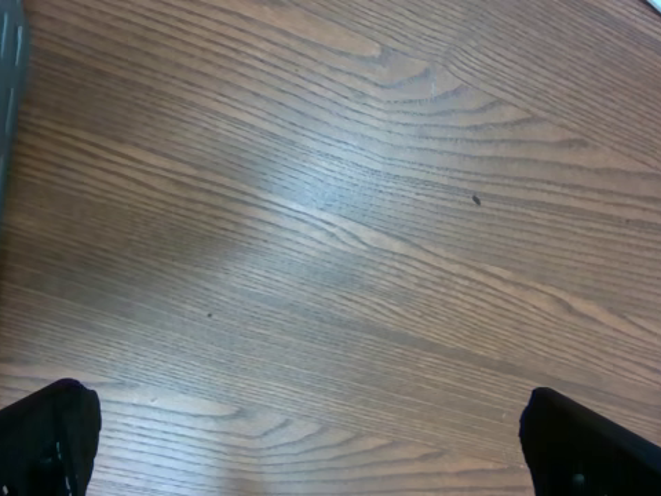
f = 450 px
Question: Find the distance between the surface at 176,409 and the camera.
Answer: 0.326 m.

Question: Is it the case that the surface at 114,411 lies farther from the camera than the surface at 445,411? (yes/no)
Answer: No.

Question: For my depth test, please say which of the surface at 485,403 and the surface at 3,215 is the farther object.
Answer: The surface at 485,403.

